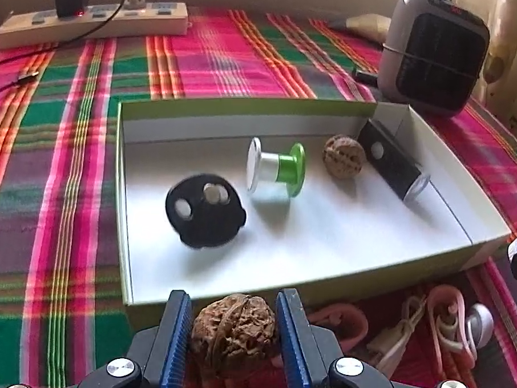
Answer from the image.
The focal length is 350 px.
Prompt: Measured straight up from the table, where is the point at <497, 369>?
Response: 0 mm

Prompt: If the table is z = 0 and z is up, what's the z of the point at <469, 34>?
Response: 110 mm

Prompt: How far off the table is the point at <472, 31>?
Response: 115 mm

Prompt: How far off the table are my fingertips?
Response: 36 mm

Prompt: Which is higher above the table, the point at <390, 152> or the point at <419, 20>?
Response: the point at <419, 20>

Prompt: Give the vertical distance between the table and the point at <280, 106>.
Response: 30 mm

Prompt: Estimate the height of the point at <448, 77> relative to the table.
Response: 55 mm

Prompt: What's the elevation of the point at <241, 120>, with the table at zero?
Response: 18 mm

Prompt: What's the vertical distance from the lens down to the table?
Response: 156 mm

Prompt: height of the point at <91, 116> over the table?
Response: 0 mm

